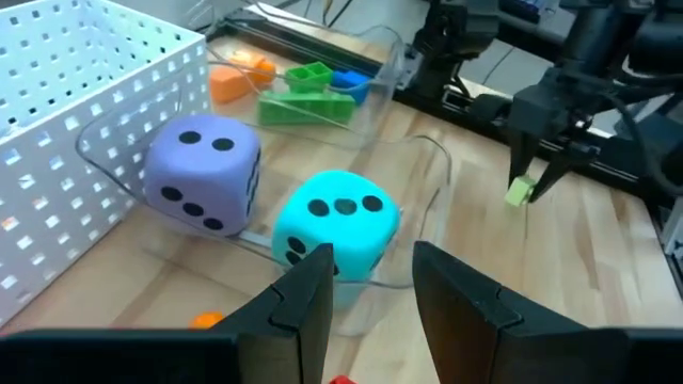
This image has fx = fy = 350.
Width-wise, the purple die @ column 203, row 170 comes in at 9.1 cm.
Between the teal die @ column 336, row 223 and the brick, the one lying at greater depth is the brick.
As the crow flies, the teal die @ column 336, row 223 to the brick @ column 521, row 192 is 26.5 cm.
